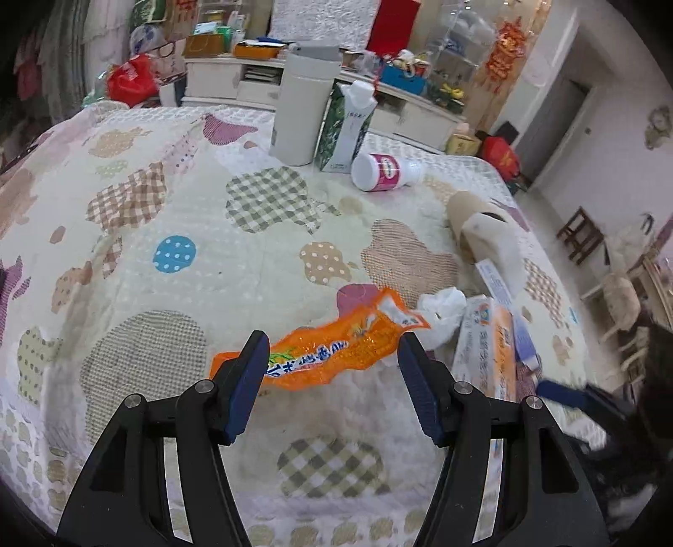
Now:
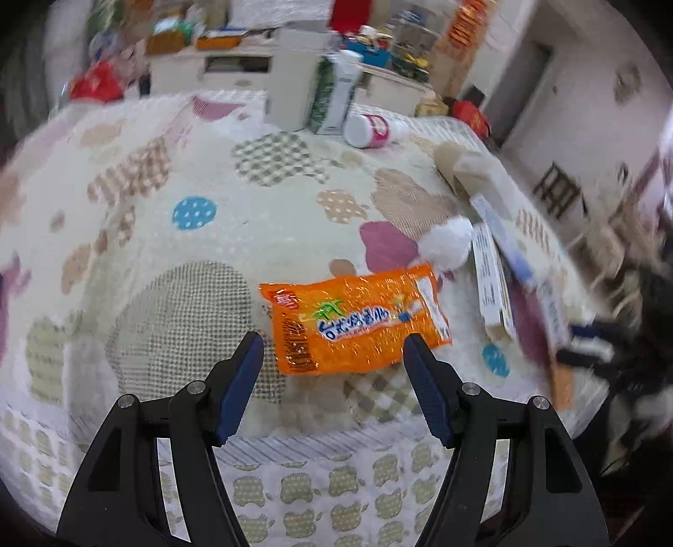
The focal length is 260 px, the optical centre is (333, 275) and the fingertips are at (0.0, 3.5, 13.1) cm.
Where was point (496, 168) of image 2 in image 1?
[507, 234]
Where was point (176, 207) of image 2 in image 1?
[159, 245]
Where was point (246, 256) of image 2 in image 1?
[212, 312]
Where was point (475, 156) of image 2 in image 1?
[488, 216]
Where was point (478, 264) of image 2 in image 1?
[460, 345]
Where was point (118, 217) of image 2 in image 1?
[105, 248]
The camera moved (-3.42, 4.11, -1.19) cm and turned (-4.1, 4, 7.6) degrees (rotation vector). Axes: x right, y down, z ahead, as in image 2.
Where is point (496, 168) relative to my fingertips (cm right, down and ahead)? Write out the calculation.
In image 1: (507, 234)
Lens distortion: too large to triangulate
Estimated depth ≈ 22.3 cm
Right of the camera ≈ 17.7 cm
Down from the camera ≈ -11.5 cm
Offset = (right, down, depth) - fingertips = (17.7, -11.5, 22.3) - (0.0, 3.5, 13.1) = (17.7, -15.0, 9.2) cm
If I closed now, would that point be between the fingertips? no
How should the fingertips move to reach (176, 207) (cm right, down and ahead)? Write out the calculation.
In image 1: (159, 245)
Lens distortion: too large to triangulate
Estimated depth ≈ 19.4 cm
Right of the camera ≈ -13.9 cm
Down from the camera ≈ -6.0 cm
Offset = (right, down, depth) - fingertips = (-13.9, -6.0, 19.4) - (0.0, 3.5, 13.1) = (-13.9, -9.5, 6.3) cm
If I closed now, would that point be between the fingertips? no
